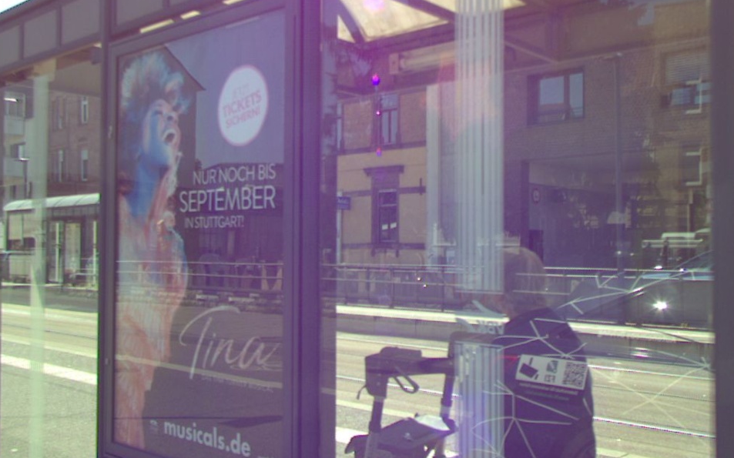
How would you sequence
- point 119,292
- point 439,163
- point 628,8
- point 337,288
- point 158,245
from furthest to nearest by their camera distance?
point 119,292 → point 337,288 → point 628,8 → point 158,245 → point 439,163

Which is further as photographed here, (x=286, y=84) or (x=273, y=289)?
(x=273, y=289)

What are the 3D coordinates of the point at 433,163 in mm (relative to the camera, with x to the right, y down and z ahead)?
(187, -178, 2147)

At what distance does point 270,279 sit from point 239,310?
2840 millimetres

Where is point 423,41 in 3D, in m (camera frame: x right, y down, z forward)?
(0.17, -0.55, 2.32)

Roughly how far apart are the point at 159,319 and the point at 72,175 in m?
33.0

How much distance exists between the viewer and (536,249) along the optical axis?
2.60 meters

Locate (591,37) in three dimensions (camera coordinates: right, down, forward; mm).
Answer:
(1137, -944, 3871)

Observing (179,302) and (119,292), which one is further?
(119,292)

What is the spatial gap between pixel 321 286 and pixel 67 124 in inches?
1396

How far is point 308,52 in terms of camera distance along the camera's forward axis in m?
2.66

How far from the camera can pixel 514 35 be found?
84.8 inches

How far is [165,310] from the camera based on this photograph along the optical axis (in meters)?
19.1

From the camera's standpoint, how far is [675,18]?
3607 mm

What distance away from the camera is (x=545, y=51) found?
13.2ft

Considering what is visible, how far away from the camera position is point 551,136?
2119 millimetres

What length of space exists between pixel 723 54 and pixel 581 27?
7.33ft

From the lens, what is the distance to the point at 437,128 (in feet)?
7.09

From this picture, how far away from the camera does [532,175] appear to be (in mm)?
2183

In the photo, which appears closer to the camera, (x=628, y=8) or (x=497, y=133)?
(x=497, y=133)

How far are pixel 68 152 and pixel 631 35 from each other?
48956mm

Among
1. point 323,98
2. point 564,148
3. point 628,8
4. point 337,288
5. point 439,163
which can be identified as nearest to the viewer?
point 564,148

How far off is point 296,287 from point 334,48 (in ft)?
55.0
